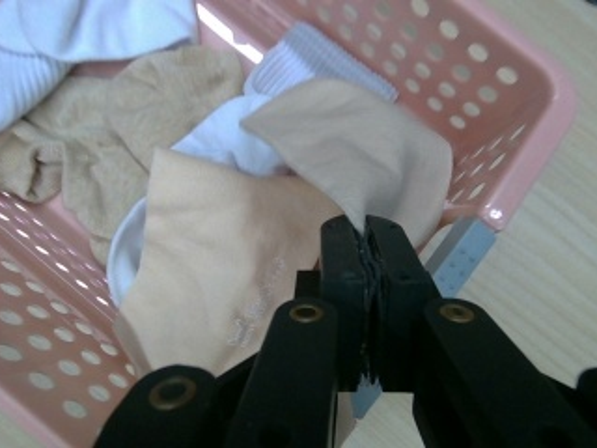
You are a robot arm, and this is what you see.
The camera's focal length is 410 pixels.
Query: Please give distance of the surface at [202, 174] from the pink basket near [525, 103]. Roughly is fine.
Result: roughly 0.14 m
Query: Would the surface at [368, 187] be more than 0.2 m from the camera in this shot? Write 1 for yes and 0 for no.
Result: 0
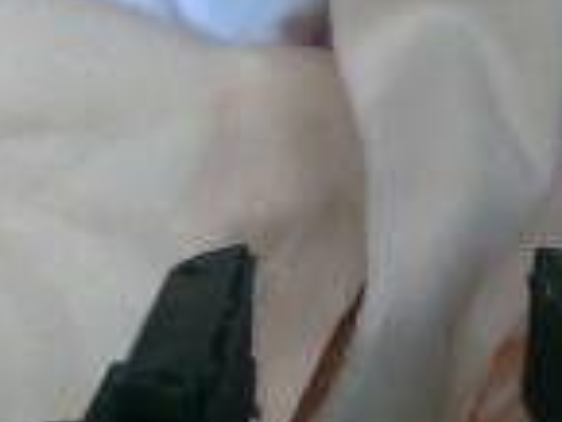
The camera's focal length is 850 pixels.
Query: Please give distance of the surface at [261, 350] from the surface at [29, 284]. Roughly is fine.
Result: roughly 0.04 m
Query: Would the surface at [420, 207] be more than 0.05 m from the camera in this shot? Write 1 for yes and 0 for no.
Result: 1
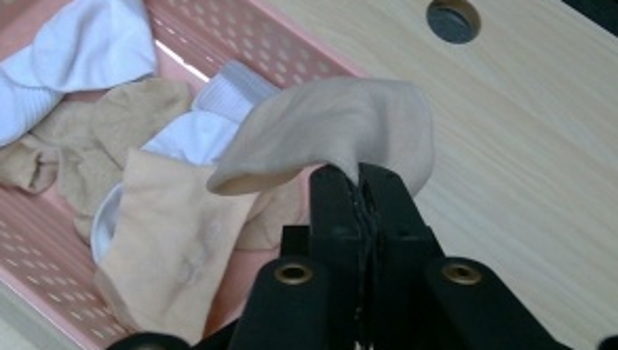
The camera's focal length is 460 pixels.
Query: Please give distance of the surface at [589, 165] from the surface at [237, 47]. Roughly is fine.
Result: roughly 0.30 m
Query: Would the surface at [237, 47] be more than 0.7 m from the camera in this shot? Write 1 for yes and 0 for no.
Result: 0
